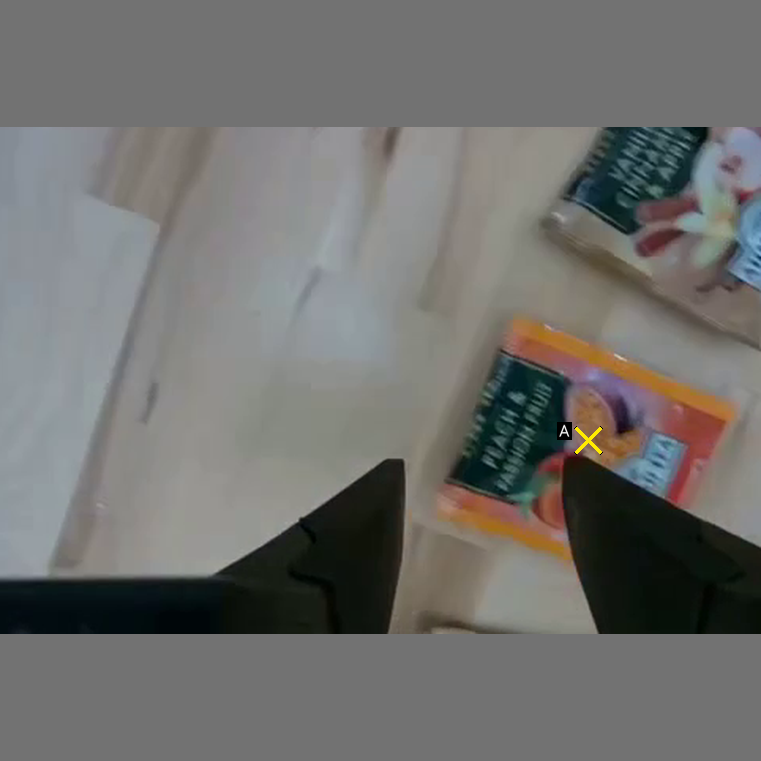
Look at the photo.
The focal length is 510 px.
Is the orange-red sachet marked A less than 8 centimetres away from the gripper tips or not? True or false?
true

